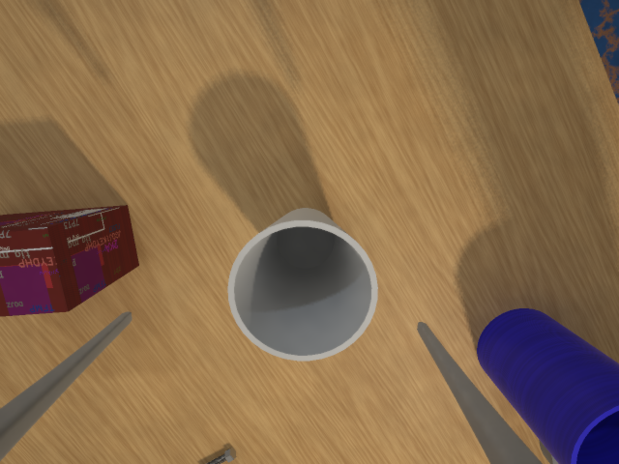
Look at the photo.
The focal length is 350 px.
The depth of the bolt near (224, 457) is 30.8 cm.
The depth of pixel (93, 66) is 24.5 cm.
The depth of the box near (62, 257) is 19.3 cm.
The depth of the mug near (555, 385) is 20.9 cm.
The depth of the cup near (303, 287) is 24.2 cm.
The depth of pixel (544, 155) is 25.7 cm.
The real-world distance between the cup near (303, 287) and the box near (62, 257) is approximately 14.4 cm.
